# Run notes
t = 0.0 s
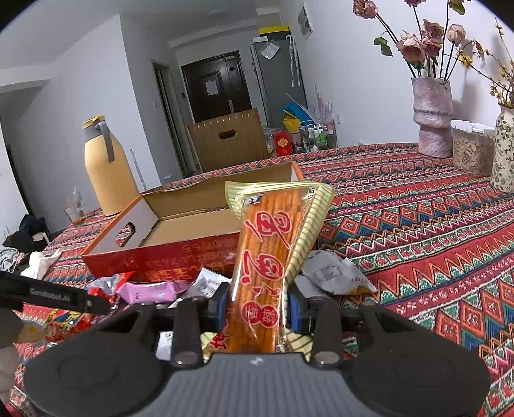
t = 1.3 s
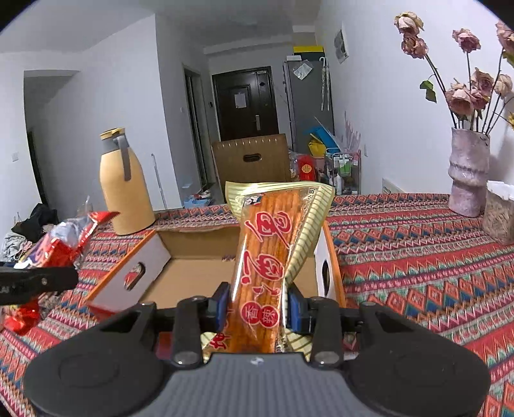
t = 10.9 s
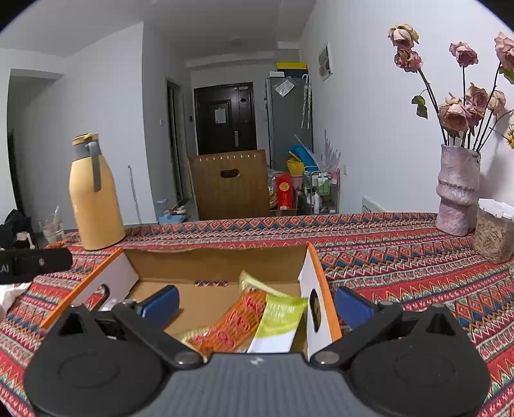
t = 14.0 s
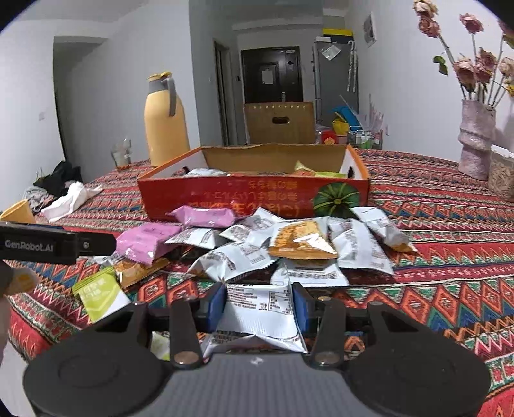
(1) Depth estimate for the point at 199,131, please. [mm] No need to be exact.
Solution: Approximately 2754 mm.
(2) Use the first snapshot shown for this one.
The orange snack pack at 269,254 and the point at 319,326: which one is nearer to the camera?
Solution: Should be the point at 319,326.
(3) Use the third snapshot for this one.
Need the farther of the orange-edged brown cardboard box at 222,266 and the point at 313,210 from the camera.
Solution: The point at 313,210 lies farther out.
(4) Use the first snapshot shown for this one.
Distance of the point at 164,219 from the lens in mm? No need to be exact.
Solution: Around 499 mm.
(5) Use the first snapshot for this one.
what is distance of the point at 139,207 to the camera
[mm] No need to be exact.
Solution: Roughly 453 mm.
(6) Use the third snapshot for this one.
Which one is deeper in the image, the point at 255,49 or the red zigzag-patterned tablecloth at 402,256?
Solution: The point at 255,49, it's more distant.
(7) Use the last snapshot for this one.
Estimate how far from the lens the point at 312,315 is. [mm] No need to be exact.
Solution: About 92 mm from the camera.
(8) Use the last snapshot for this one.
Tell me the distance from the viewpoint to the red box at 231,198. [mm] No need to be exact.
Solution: Maybe 304 mm.
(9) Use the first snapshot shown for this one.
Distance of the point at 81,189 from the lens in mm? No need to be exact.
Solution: Roughly 2732 mm.
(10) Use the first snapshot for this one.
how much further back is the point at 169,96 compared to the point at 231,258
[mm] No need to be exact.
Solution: Around 3140 mm, I think.
